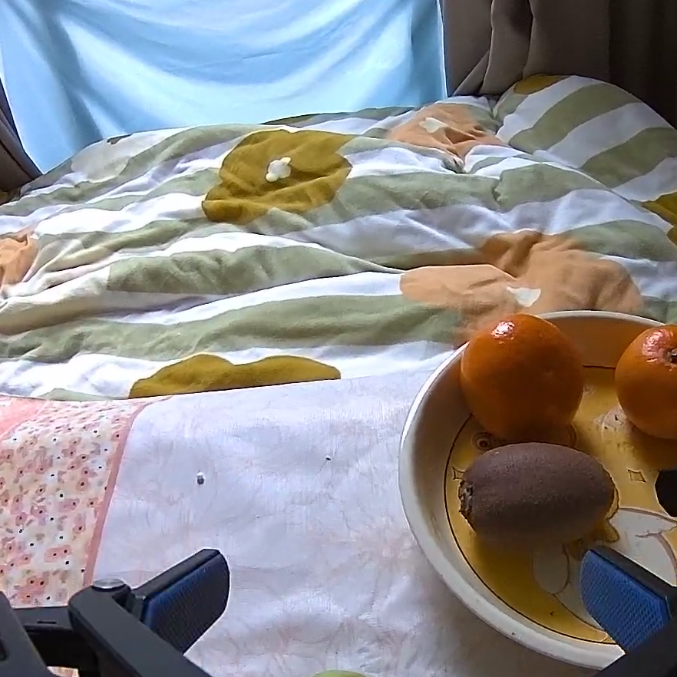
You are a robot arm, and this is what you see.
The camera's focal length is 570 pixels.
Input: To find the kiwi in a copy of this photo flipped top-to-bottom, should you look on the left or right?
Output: right
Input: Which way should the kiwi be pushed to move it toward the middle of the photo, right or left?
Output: left
